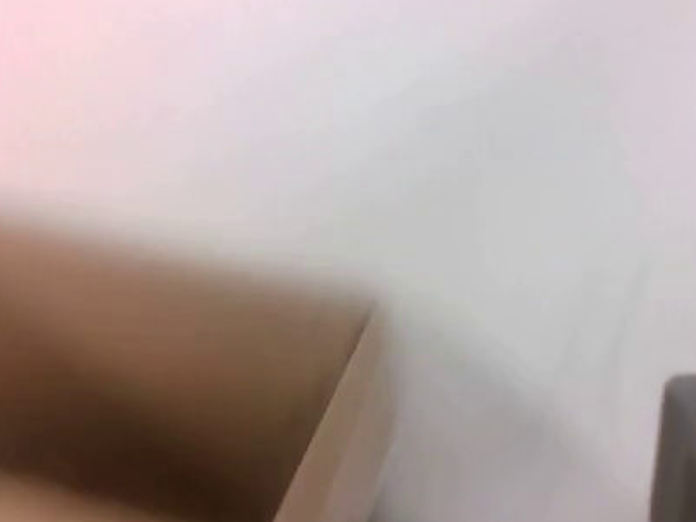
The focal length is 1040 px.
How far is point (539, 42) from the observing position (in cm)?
37.1

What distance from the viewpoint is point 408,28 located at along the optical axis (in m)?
0.385

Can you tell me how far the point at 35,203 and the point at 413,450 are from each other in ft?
0.695

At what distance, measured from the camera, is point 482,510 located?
48.9 centimetres

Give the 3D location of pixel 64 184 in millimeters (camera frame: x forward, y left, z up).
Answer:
(479, 129, 35)

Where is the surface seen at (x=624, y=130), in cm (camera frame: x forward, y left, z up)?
(37.6, -10.0, 4.7)

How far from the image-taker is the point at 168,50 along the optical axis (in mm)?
427

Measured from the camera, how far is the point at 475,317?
44.0cm

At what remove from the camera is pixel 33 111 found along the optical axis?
18.34 inches

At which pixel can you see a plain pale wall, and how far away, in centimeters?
[356, 21], 39.2 centimeters

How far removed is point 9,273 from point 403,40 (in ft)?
0.746

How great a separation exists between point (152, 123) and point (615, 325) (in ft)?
0.696

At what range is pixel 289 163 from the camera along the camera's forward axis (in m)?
0.432

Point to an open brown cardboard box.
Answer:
(97, 434)

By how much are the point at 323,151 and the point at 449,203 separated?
56 mm

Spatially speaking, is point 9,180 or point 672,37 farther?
point 9,180

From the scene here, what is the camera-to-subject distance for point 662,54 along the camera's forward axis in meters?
0.358
